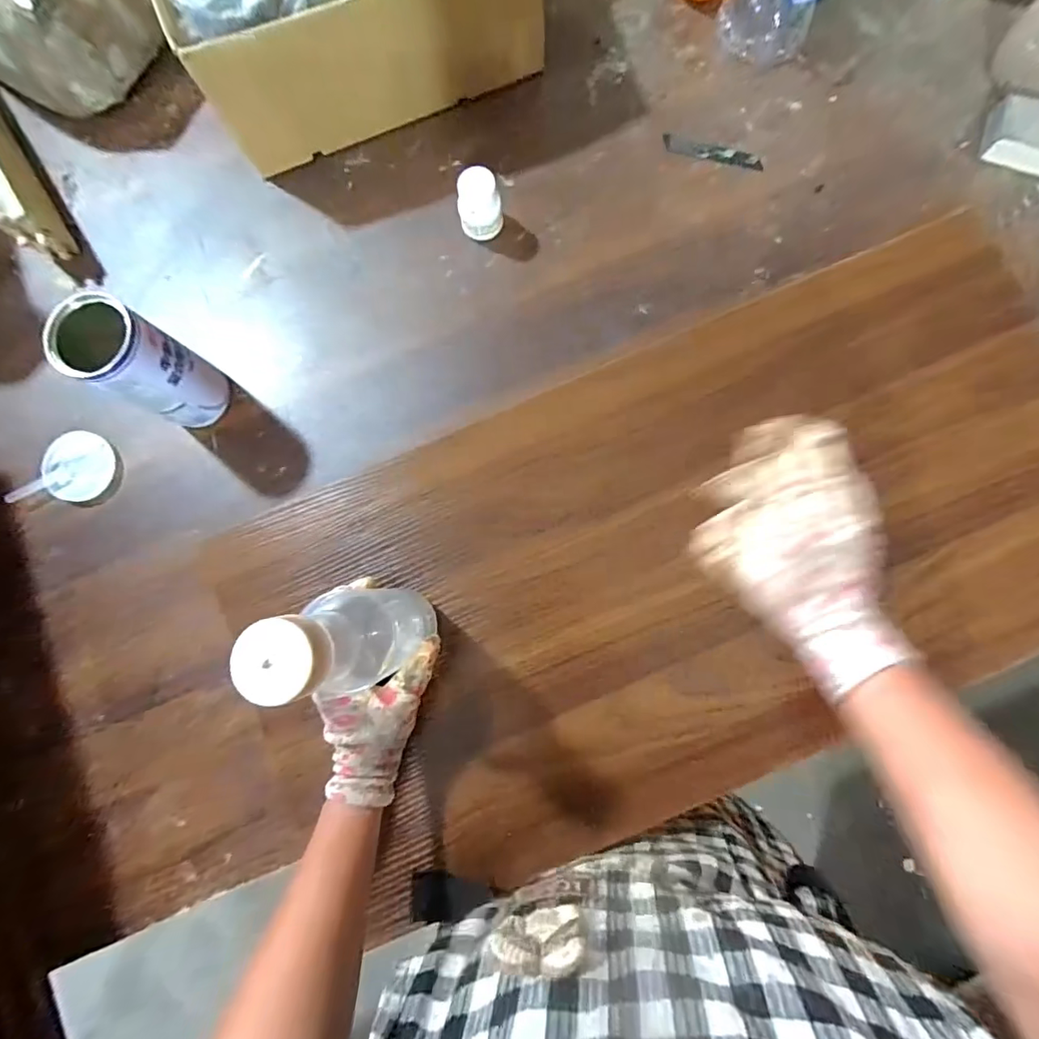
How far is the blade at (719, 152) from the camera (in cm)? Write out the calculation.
Edge pixels: (663, 142), (763, 164)
True size ≈ 10.1 cm
Size in the image = √((763 − 663)² + (164 − 142)²) = 102 px
Focal length ≈ 510 px
Depth = focal length × true size / size in the image = 510 × 10.1 / 102 = 50.5 cm
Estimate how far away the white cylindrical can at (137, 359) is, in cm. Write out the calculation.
Edge pixels: (52, 310), (216, 423)
True size ≈ 16.7 cm
Size in the image = √((216 − 52)² + (423 − 310)²) = 199 px
Depth = focal length × true size / size in the image = 510 × 16.7 / 199 = 42.8 cm
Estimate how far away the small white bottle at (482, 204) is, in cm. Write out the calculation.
Edge pixels: (474, 166), (484, 242)
True size ≈ 7.2 cm
Size in the image = √((484 − 474)² + (242 − 166)²) = 77 px
Depth = focal length × true size / size in the image = 510 × 7.2 / 77 = 47.7 cm
